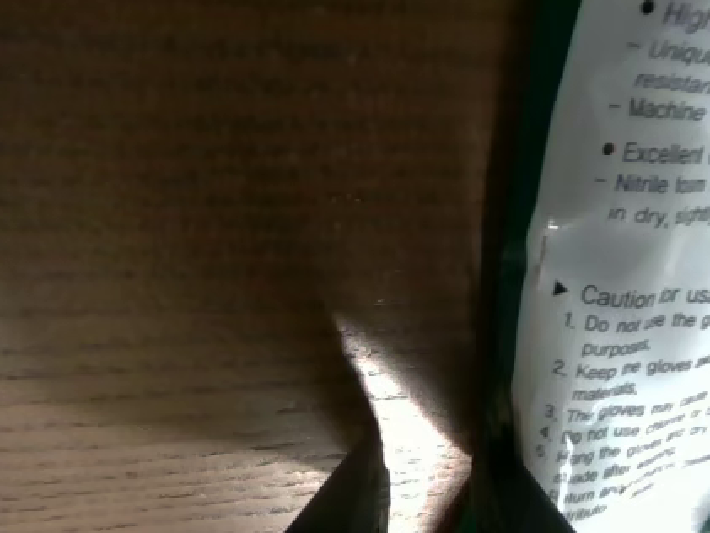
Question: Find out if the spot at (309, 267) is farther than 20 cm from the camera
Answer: Nope.

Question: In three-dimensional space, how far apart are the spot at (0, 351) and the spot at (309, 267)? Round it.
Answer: About 4 cm.

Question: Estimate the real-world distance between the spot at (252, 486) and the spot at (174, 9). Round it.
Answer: About 7 cm.

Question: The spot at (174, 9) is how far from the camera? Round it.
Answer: About 6 cm.

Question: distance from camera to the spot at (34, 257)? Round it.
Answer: About 8 cm.

